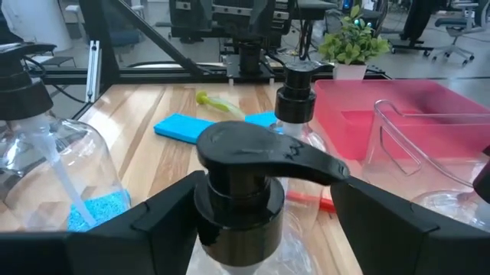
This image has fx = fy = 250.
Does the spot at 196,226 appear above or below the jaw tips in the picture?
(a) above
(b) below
(b) below
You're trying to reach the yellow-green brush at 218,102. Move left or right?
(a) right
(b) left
(b) left
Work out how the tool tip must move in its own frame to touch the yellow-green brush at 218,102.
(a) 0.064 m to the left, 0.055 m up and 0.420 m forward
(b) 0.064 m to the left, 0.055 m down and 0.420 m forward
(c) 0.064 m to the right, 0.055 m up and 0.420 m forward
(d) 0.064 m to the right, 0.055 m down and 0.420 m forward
(b) 0.064 m to the left, 0.055 m down and 0.420 m forward
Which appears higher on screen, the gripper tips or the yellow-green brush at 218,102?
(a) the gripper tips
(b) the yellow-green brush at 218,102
(b) the yellow-green brush at 218,102
